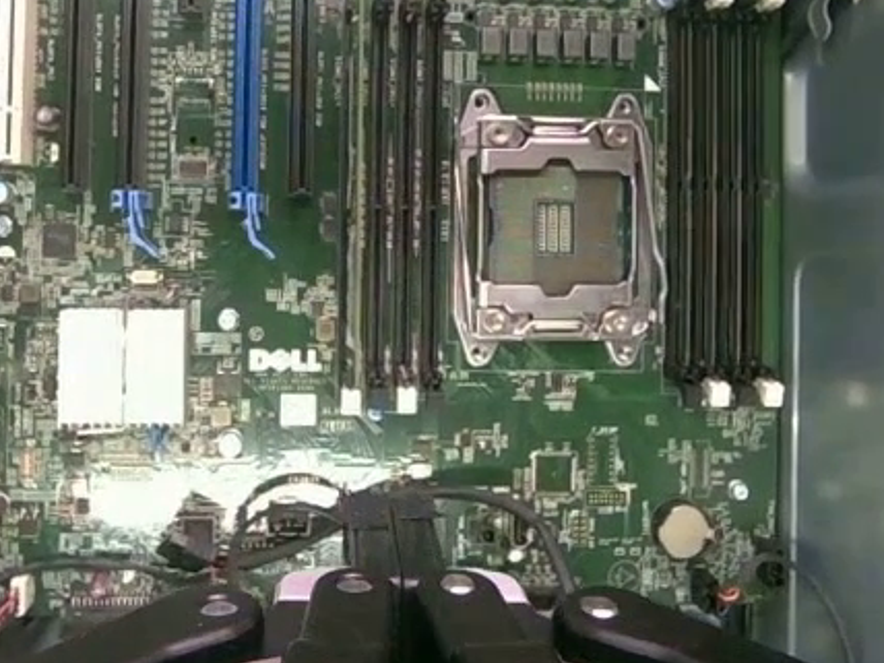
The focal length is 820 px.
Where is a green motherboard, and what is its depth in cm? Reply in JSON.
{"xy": [248, 255], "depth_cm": 30.2}
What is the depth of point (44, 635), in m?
0.290
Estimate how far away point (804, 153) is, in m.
0.311
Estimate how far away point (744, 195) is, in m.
0.313
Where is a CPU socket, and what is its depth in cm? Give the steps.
Location: (554, 238)
Edge pixels: (558, 118), (558, 339)
Size in pixels = 339 − 118 = 221 px
True size ≈ 8.3 cm
Depth = focal length × true size ÷ size in pixels = 820 × 8.3 ÷ 221 = 30.8 cm
